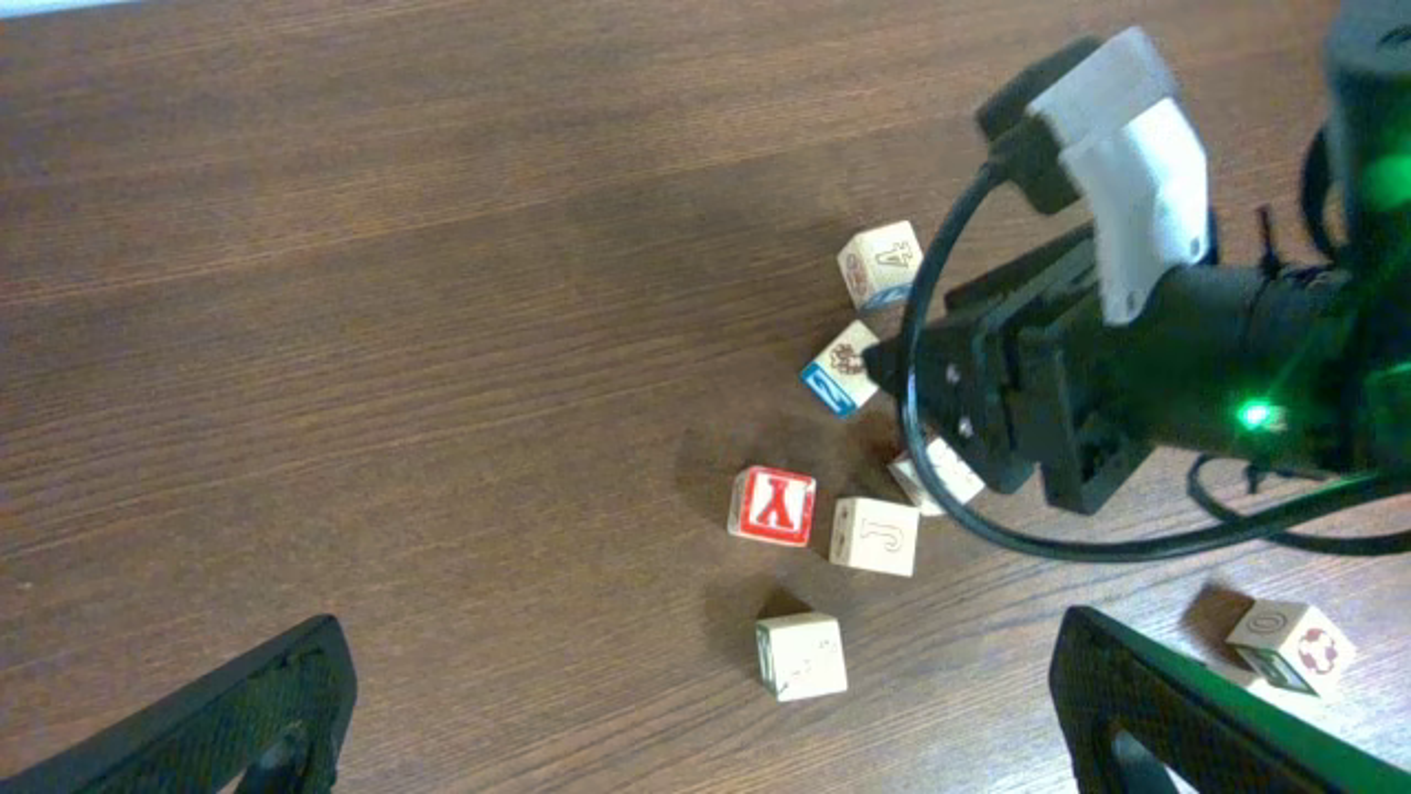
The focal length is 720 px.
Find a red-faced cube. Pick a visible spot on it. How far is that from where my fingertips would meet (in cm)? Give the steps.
Where the fingertips would meet: at (702, 651), depth ≈ 9.5 cm
Red-faced cube: at (772, 497), depth ≈ 31.3 cm
Ahead = object depth − fingertip depth = 31.3 − 9.5 = 21.8 cm
Right of the fingertips ≈ 2.9 cm
Down from the fingertips ≈ 0.9 cm
Total distance = √(ahead² + right² + down²) = √(21.8² + 2.9² + 0.9²) = 22.0 cm
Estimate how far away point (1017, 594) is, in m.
0.352
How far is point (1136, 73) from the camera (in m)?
0.199
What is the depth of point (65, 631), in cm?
29.1
